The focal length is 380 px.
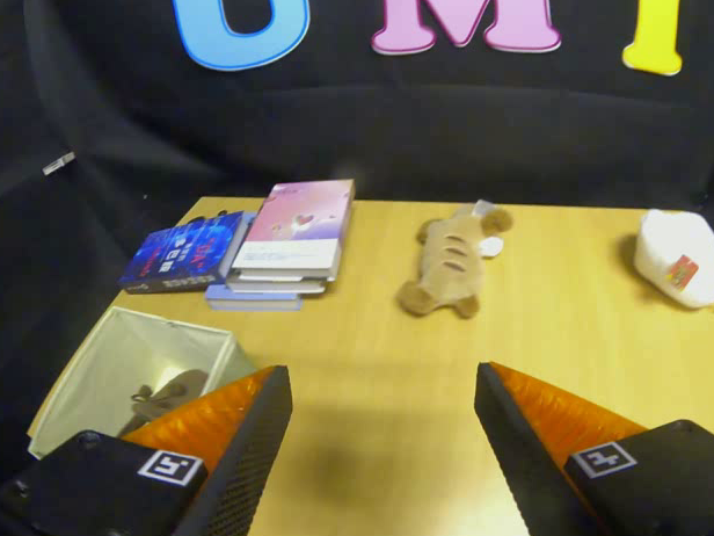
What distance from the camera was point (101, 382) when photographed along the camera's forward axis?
0.39m

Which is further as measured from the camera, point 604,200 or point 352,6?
point 604,200

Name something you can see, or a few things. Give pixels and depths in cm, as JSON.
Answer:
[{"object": "storage box", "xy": [139, 372], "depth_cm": 46.6}, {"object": "bench", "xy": [386, 442], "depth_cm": 42.0}, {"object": "dark blue book", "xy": [187, 253], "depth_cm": 66.9}]

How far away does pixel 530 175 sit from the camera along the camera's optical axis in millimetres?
773

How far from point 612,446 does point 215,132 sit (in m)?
0.97

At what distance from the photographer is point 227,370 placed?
35.6 centimetres

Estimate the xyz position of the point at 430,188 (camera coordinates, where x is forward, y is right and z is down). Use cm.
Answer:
(85.0, 17.0, -20.9)

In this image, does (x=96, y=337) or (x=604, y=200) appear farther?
(x=604, y=200)

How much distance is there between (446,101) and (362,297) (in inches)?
18.42

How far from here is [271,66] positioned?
673 mm

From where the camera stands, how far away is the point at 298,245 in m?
0.59

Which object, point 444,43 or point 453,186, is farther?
point 453,186

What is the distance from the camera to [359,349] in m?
0.54

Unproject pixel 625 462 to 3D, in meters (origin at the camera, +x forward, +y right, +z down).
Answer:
(0.062, 0.061, 0.057)

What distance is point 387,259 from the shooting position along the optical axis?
2.219 feet

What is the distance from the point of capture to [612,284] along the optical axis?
0.52 m

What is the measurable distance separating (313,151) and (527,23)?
562 mm

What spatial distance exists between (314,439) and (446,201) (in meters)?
0.66
